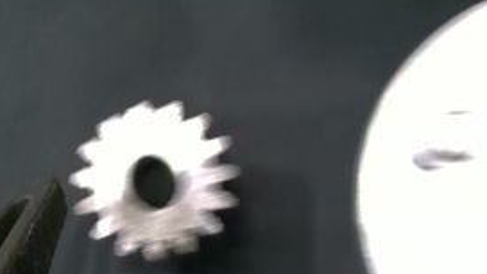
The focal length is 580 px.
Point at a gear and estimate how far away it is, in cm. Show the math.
Location: (135, 201)
Edges: (121, 115), (189, 251)
Apparent size = sqrt((189 - 121)^2 + (251 - 115)^2) = 152 px
Actual size ≈ 4.2 cm
Depth = focal length * actual size / apparent size = 580 * 4.2 / 152 = 16.0 cm
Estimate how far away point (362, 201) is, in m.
0.185
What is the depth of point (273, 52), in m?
0.182
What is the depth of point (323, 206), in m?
0.185
